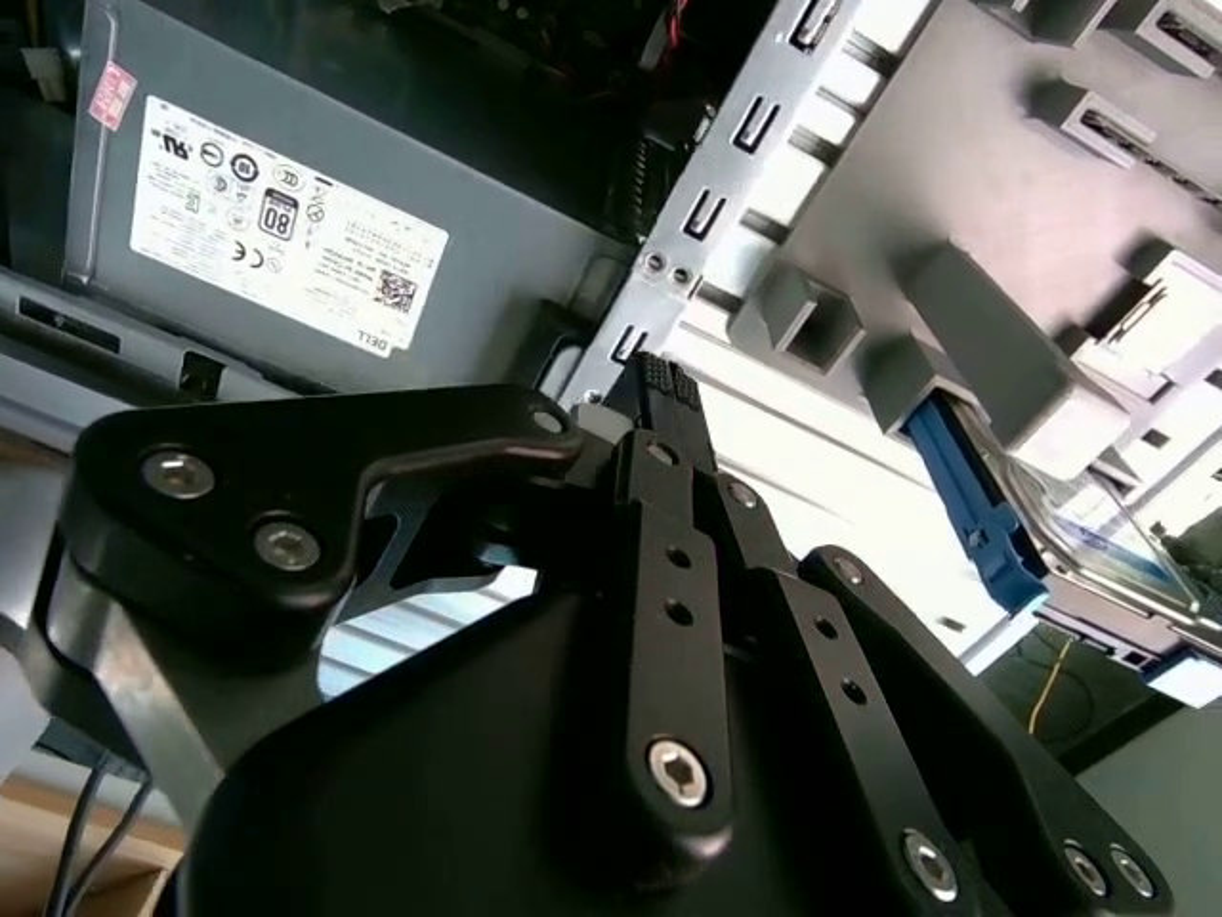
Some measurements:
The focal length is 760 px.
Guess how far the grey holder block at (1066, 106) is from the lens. About 288 millimeters.
